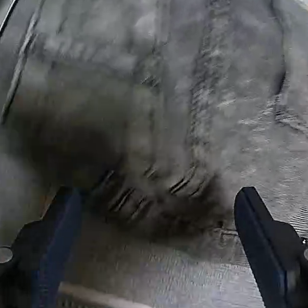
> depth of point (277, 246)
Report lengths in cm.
8.3cm, roughly.
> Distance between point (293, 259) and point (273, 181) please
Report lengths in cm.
It's about 12.4cm.
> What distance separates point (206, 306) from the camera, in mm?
154mm.
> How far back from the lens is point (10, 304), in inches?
Around 2.6in.
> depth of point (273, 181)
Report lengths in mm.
Roughly 195mm from the viewpoint.
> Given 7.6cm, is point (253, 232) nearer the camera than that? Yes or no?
No.
